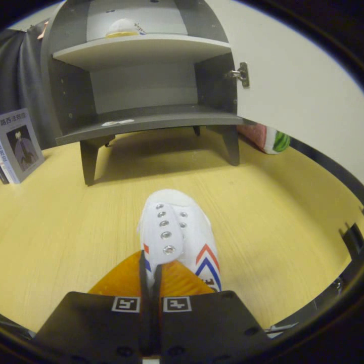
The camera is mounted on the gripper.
* **farther from camera (the desk at pixel (38, 242) vs the open shoe cabinet at pixel (144, 76)):** open shoe cabinet
* **dist the desk at pixel (38, 242) to the open shoe cabinet at pixel (144, 76) (millimeters):** 558
* **distance from camera to the point at (165, 119) (millimeters):** 263
* **depth gap the point at (59, 147) vs the point at (91, 270) (millimeters):** 368
* **the point at (60, 106) z-depth (millimeters):** 204
* **sensor-to-point at (282, 221) distance (millimeters):** 232
